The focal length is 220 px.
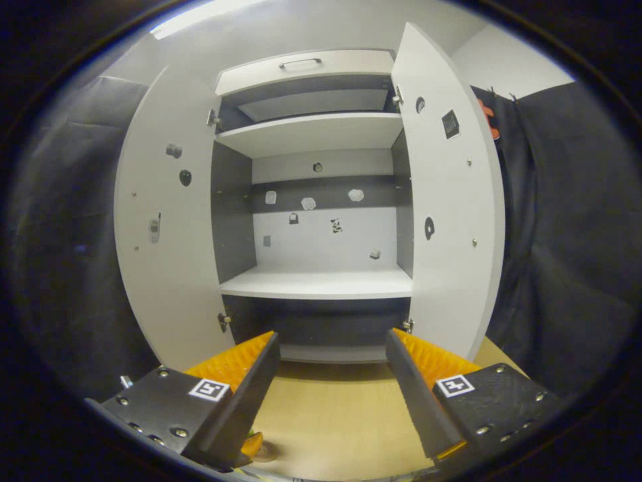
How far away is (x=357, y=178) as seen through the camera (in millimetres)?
661

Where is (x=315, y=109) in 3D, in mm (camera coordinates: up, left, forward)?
(525, 23, 622)

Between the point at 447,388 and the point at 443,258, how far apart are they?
0.836 ft

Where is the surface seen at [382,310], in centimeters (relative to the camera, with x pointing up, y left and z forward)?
(-30.1, -23.6, 75.7)

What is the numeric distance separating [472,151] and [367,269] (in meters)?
0.541

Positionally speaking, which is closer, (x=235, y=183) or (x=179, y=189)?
(x=179, y=189)

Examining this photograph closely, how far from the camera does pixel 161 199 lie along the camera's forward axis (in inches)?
11.84

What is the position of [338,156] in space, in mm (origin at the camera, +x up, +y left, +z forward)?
(315, -56, 656)

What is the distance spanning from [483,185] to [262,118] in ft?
2.549

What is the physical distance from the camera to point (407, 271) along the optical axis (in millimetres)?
560

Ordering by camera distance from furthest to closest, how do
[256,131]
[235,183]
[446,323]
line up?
[235,183] → [256,131] → [446,323]

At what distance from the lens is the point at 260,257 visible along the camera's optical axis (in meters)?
0.754

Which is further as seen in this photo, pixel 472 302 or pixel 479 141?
pixel 472 302

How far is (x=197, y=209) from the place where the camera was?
41.4 cm

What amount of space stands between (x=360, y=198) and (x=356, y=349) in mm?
535

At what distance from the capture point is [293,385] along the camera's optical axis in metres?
0.472

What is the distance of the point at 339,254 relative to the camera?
2.336 ft

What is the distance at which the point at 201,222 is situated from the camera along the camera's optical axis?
43.3 centimetres

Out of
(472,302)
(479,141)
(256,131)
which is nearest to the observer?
(479,141)

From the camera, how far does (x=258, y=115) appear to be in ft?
2.042

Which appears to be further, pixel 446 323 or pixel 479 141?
pixel 446 323

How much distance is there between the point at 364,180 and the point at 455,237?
47.9 cm

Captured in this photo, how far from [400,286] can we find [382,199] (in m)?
0.331
